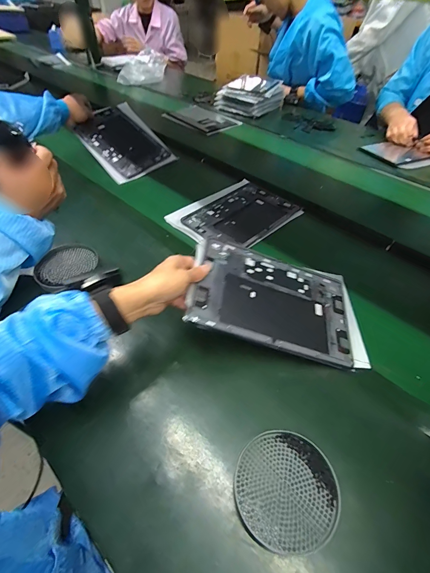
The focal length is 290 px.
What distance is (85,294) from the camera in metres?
0.356

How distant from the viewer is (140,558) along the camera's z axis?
0.983 ft

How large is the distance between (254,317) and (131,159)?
0.650m

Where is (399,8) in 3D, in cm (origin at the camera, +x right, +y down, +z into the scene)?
(77.0, -115.9, 122.3)

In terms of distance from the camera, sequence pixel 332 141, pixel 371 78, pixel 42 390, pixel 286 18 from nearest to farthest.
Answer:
pixel 42 390, pixel 332 141, pixel 286 18, pixel 371 78

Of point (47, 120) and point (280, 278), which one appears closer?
point (280, 278)

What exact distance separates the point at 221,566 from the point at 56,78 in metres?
2.116

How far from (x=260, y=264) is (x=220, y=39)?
195.4 centimetres

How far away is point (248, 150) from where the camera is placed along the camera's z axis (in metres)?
1.625

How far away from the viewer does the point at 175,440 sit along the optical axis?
37.2cm

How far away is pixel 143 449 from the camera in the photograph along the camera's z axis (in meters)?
0.366

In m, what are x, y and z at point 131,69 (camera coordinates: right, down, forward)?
(-0.405, -1.045, 1.414)

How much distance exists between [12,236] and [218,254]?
1.065 feet

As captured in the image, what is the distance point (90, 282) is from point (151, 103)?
1525 millimetres

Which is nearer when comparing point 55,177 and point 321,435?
point 321,435

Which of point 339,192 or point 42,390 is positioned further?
point 339,192

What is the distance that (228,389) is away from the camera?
0.435 m

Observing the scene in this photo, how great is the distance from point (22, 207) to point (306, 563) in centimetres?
58.8

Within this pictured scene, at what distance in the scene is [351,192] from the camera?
1552 mm

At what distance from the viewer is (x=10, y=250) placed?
1.534 ft

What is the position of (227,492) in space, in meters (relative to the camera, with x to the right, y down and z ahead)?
(0.014, 0.237, 0.337)

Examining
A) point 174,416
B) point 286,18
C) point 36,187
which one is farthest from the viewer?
point 286,18

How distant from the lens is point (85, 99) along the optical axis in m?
0.826
